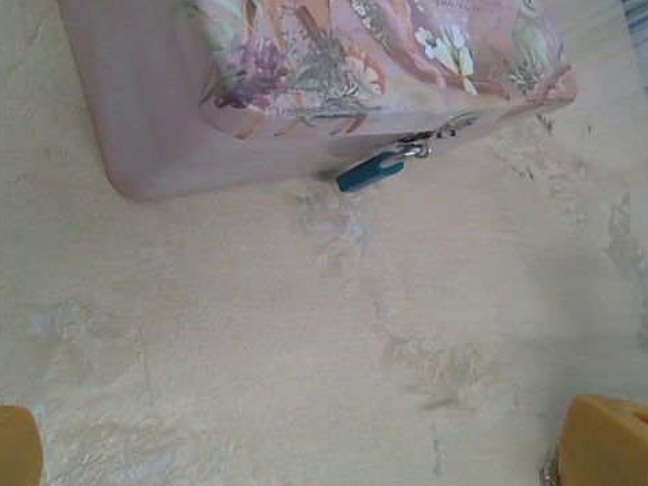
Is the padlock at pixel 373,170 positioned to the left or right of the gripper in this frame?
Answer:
right
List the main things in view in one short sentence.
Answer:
A pink floral box with a small lock on its clasp sits on a mottled beige surface, with two gripper tips at the photo's edge.
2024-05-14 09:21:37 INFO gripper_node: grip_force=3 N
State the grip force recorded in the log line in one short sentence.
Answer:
The recorded grip force is 3 N.
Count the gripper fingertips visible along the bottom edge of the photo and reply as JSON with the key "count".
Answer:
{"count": 2}
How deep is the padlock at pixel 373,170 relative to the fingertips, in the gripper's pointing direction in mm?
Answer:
165 millimeters
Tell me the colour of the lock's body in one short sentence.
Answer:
The lock's body is dark teal blue.
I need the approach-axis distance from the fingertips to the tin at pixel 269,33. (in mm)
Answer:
88 millimeters
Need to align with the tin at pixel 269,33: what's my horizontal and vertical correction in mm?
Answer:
left: 7 millimeters, up: 57 millimeters
